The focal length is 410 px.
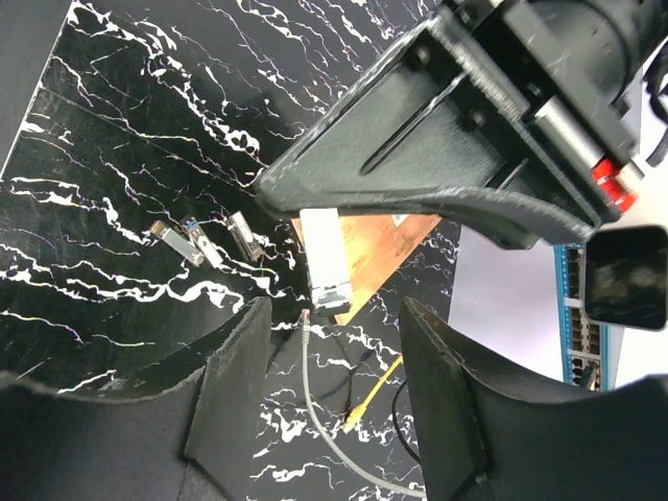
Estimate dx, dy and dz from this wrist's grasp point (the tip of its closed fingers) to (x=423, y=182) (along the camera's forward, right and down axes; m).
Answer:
(0.002, 0.033, -0.046)

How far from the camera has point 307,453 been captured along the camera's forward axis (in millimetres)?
521

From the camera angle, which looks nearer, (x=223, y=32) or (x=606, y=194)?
(x=606, y=194)

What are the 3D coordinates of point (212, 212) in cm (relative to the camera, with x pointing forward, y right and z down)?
(42.5, -13.1, -4.4)

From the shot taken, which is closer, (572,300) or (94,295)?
(94,295)

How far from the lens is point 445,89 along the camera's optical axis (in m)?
0.146

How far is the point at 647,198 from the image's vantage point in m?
0.151

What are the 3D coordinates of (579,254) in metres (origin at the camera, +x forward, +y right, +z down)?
(0.353, 0.211, -0.001)

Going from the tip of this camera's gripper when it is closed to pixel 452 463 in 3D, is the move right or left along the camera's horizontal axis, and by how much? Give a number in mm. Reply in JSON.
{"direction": "right", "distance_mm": 25}

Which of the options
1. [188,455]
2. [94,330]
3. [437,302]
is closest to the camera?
[188,455]

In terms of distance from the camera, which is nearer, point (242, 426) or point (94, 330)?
point (242, 426)

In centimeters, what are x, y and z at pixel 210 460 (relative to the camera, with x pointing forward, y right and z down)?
(8.1, -2.5, 4.1)

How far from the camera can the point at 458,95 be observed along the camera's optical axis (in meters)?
0.148

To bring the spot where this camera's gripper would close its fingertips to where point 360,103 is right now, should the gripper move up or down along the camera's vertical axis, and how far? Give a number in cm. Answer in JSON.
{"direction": "up", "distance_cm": 7.4}

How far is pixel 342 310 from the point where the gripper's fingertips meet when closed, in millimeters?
8

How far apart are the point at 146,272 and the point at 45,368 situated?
0.108 meters

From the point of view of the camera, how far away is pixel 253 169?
0.463 metres

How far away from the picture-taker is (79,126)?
1.104 feet

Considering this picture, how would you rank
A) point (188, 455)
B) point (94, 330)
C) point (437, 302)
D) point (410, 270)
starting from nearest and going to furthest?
point (188, 455), point (94, 330), point (410, 270), point (437, 302)

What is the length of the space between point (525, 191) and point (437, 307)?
0.630 m

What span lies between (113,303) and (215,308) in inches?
3.96

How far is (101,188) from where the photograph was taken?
1.142 feet

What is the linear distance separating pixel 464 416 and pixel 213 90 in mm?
434

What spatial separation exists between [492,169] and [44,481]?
156 millimetres

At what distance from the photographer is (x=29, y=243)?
12.26 inches

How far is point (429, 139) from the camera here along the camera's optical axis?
5.97 inches

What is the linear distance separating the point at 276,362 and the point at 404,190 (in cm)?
38.1
